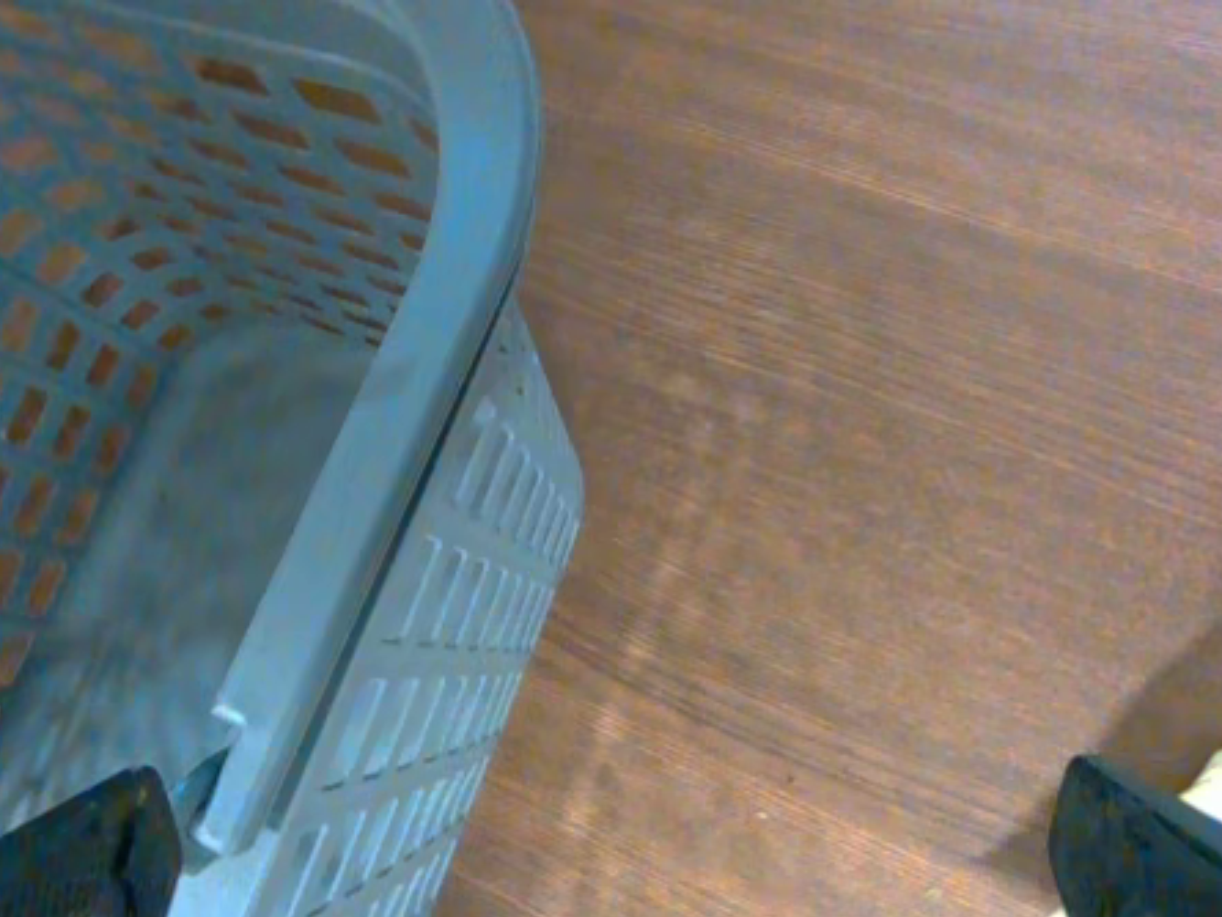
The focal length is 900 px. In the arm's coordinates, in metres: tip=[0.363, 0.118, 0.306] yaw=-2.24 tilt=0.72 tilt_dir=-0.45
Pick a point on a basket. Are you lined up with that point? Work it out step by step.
Basket: pixel (163, 476)
Going straight down, the gripper lands at: (752, 744)
Error right in the image ≈ -0.284 m
Error up in the image ≈ 0.124 m
Image right, in the arm's axes = (cos(yaw), sin(yaw)) = (cos(-2.24), sin(-2.24)) = (-0.620, -0.784)
Image up, in the arm's axes = (-sin(yaw), cos(yaw)) = (0.784, -0.620)
Move = error right × image right + error up × image up = -0.284 × (-0.620, -0.784) + 0.124 × (0.784, -0.620) = (0.273, 0.146) m
New position = tip + move = (0.363, 0.118) + (0.273, 0.146) = (0.636, 0.264) m
Distance to move = √(0.273² + 0.146²) = 0.310 m
Lined up (within 0.02 m)? 0.310 ≥ 0.02, so no
